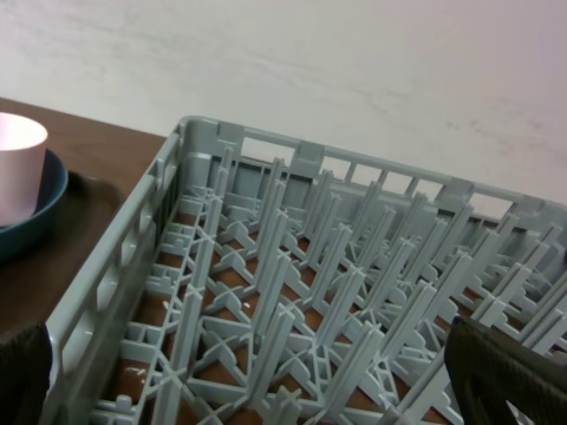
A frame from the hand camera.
> Along the gripper's forward direction, how far do the fingertips have left to the large grey plastic dishwasher rack seen at (375, 254)?
Looks like 27.2 centimeters.
> The large grey plastic dishwasher rack seen at (375, 254): left or right of the hand?
Right, judging by the image.
